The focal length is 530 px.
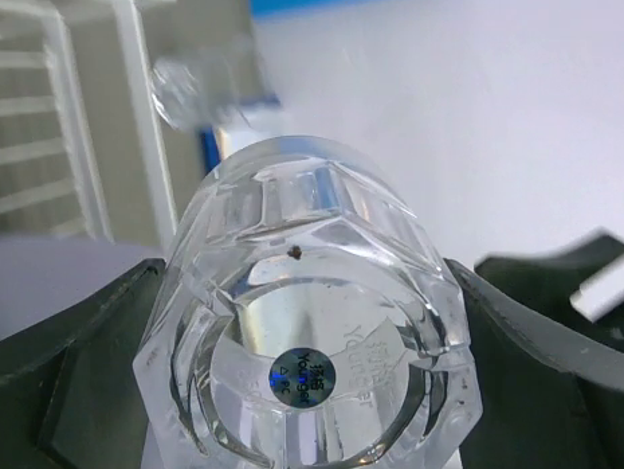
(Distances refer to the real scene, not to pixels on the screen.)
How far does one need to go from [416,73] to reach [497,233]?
0.248 m

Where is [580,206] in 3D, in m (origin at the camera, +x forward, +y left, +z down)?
(0.694, -0.353, -0.037)

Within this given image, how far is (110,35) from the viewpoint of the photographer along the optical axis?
428 millimetres

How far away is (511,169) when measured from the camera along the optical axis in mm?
705

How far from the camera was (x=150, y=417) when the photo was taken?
0.103 meters

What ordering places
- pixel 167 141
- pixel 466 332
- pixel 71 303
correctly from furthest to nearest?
pixel 167 141, pixel 71 303, pixel 466 332

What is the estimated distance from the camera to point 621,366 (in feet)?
0.251

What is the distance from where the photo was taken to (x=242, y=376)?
0.341 feet

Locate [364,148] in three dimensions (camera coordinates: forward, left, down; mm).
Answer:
(760, -76, -125)

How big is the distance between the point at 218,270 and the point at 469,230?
0.695 meters

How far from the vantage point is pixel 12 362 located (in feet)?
0.255

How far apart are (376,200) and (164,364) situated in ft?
0.197

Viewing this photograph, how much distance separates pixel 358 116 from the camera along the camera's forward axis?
746mm

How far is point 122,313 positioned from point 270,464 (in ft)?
0.142

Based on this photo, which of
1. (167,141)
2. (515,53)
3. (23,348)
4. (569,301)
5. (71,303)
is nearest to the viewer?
(23,348)

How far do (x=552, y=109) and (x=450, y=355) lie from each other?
2.143ft

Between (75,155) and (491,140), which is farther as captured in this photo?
(491,140)

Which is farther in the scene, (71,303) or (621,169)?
(621,169)

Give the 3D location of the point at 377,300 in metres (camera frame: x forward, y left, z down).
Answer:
(0.100, -0.012, 0.012)

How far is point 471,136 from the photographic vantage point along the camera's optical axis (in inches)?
27.85

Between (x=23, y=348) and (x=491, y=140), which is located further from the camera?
(x=491, y=140)

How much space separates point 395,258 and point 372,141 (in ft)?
2.200

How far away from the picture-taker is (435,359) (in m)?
0.104
